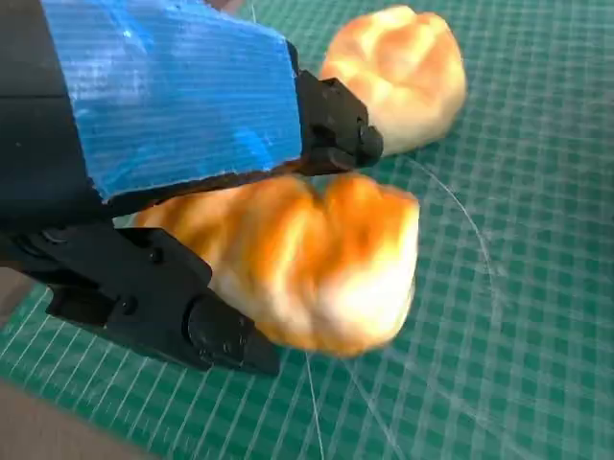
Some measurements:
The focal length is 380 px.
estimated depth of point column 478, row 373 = 14.0 cm.
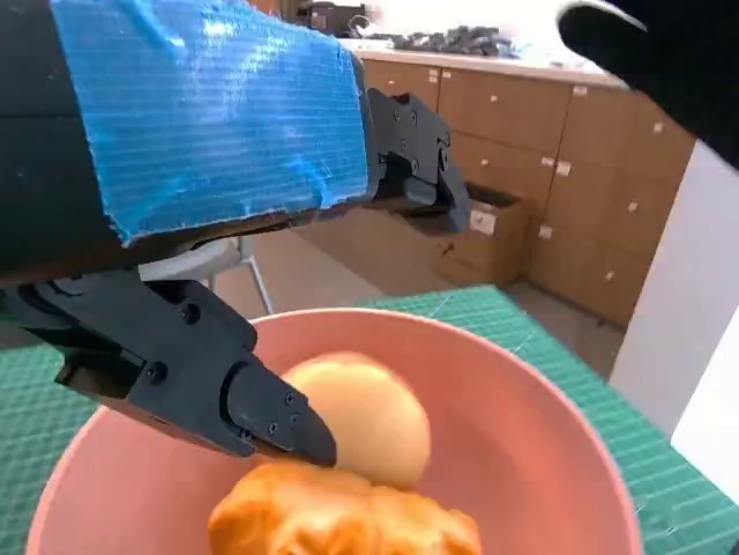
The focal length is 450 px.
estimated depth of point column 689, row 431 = 83.2 cm.
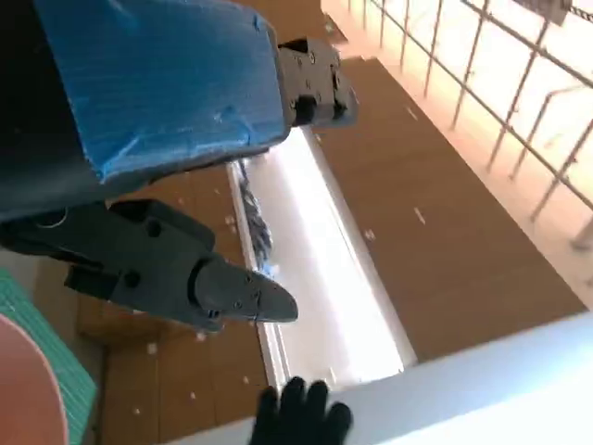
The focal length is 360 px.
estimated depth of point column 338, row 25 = 463.2 cm.
